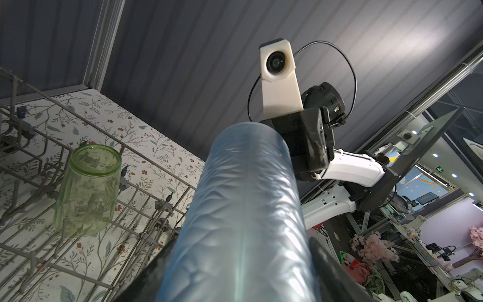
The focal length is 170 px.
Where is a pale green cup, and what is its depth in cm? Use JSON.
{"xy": [88, 188], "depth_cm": 24.2}
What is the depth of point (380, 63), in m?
0.579
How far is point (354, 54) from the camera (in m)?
0.570
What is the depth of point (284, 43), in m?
0.160
